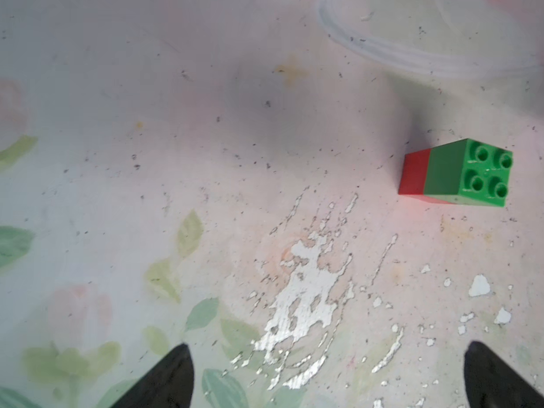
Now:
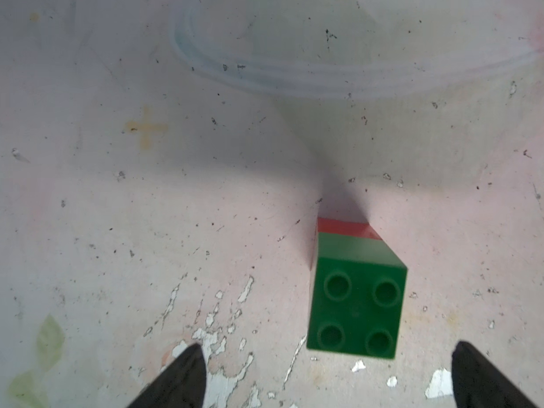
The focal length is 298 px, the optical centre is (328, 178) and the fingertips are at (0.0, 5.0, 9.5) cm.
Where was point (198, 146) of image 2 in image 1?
[327, 91]
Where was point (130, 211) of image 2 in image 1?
[271, 132]
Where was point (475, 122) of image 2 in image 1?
[505, 103]
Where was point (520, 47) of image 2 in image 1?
[532, 61]
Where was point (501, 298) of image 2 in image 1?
[517, 225]
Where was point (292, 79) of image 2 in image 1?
[395, 54]
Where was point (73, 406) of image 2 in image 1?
[202, 291]
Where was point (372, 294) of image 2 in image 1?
[499, 163]
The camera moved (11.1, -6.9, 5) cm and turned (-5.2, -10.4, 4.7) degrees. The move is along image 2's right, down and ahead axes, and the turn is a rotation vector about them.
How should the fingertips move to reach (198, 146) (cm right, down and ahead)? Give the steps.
Same point in image 1: (327, 91)
Lens distortion: small
Without the rotation = (327, 91) rotated by (5.2, 10.4, -4.7) degrees = (374, 57)
Parallax in x = 374 - 198 = 176 px
Pixels from centre = 374 - 328 = 46 px
Depth = (focal length * move right - pixels from centre * move ahead) / parallax = (298 * 11.1 - 46 * 5) / 176 = (3307.8 - 230) / 176 = 3077.8 / 176 = 17.5 cm
Right of the camera = (x - centre x) * depth / focal length = (198 - 328) * 17.5 / 298 = -7.6 cm
Down from the camera = (y - centre y) * depth / focal length = (146 - 178) * 17.5 / 298 = -1.9 cm
Offset = (right, down, depth) - fingertips = (-7.6, -1.9, 17.5) - (0.0, 5.0, 9.5) = (-7.6, -6.9, 8.0) cm
Between the fingers? no
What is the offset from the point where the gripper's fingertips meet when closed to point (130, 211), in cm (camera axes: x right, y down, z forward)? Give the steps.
Same point in image 1: (271, 132)
Lens distortion: small
Without the rotation = (271, 132) rotated by (5.2, 10.4, -4.7) degrees = (321, 108)
Parallax in x = 321 - 130 = 191 px
Pixels from centre = 321 - 328 = -7 px
Depth = (focal length * move right - pixels from centre * move ahead) / parallax = (298 * 11.1 - (-7) * 5) / 191 = (3307.8 - (-35)) / 191 = 3342.8 / 191 = 17.5 cm
Right of the camera: about -11.7 cm
Down from the camera: about 1.8 cm
Offset = (right, down, depth) - fingertips = (-11.7, 1.8, 17.5) - (0.0, 5.0, 9.5) = (-11.7, -3.2, 8.0) cm
Between the fingers? no
